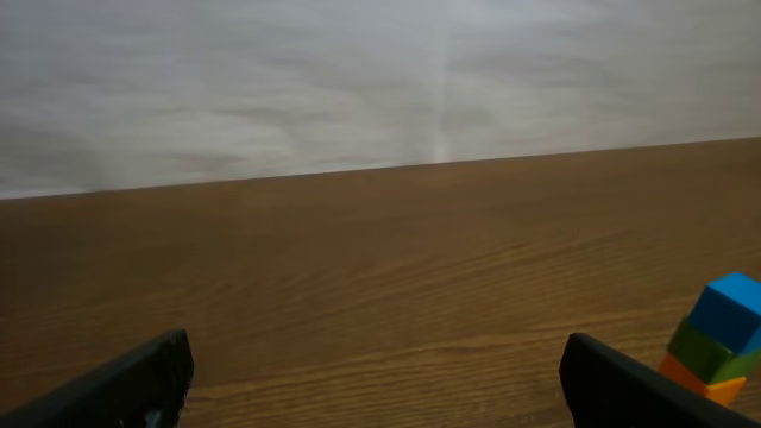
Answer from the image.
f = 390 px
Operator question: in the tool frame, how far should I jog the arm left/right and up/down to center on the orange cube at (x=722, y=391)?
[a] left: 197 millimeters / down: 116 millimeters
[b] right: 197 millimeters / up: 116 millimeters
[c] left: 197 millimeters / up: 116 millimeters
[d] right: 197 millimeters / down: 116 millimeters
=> d
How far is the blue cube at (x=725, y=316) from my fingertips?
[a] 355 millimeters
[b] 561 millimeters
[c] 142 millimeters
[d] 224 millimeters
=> d
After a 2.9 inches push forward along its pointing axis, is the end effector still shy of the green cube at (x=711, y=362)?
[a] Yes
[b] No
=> a
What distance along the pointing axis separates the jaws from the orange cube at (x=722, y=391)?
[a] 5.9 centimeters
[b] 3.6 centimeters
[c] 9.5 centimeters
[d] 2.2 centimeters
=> c
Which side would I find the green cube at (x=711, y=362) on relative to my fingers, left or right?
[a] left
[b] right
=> b
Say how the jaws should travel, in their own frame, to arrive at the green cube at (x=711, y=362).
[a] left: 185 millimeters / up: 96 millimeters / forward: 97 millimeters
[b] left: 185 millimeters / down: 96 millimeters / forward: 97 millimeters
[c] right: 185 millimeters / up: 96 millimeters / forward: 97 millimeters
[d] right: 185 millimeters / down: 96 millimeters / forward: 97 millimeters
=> d
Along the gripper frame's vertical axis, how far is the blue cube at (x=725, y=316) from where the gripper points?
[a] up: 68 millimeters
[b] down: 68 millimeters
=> b
